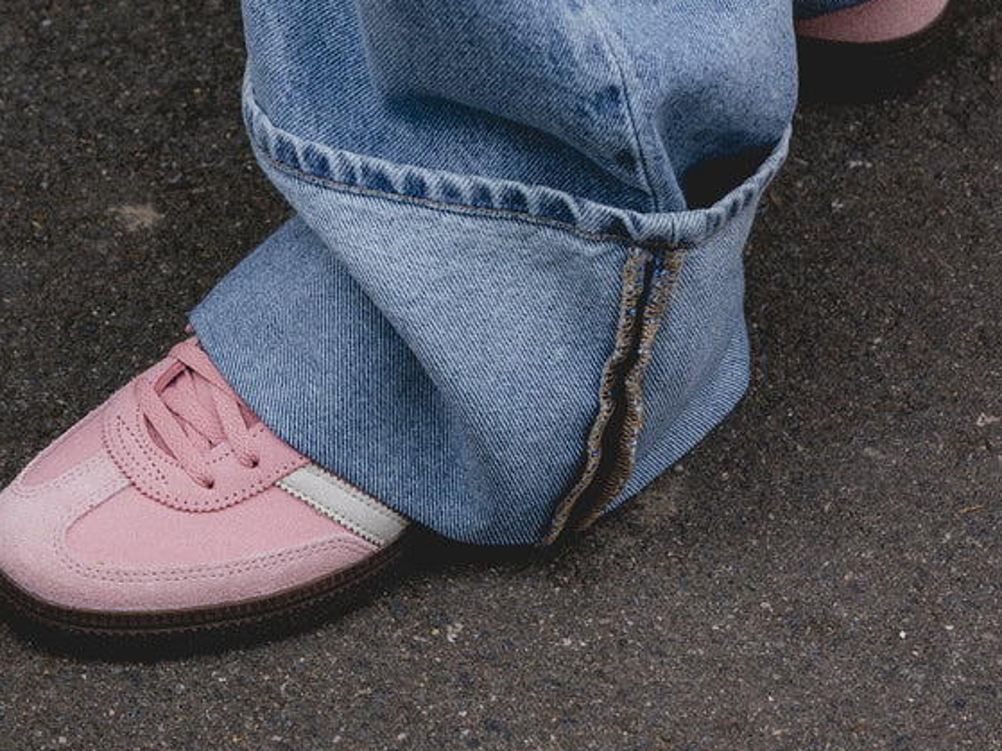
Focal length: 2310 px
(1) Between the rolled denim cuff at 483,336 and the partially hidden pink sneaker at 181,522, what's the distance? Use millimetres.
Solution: ~150 millimetres.
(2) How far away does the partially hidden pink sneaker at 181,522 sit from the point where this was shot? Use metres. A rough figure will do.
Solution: ~0.92 metres.
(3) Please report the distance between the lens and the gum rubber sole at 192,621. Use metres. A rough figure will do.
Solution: ~0.92 metres.
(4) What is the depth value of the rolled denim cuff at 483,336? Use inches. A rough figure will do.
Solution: ~34 inches.
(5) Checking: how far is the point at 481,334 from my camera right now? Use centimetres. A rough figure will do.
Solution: ~88 centimetres.
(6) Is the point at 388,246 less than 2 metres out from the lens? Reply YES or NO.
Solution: YES.
